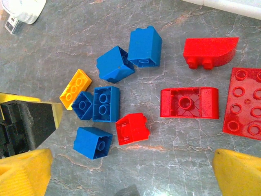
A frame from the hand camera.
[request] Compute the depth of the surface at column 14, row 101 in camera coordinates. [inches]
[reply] about 7.1 inches
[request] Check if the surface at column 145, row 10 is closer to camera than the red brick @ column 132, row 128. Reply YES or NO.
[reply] NO
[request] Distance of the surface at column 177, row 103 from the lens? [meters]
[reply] about 0.177 meters
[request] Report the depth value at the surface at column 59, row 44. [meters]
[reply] about 0.326 meters
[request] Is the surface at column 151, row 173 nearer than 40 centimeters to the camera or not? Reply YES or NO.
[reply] YES
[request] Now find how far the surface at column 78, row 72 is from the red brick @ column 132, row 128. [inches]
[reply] about 5.9 inches
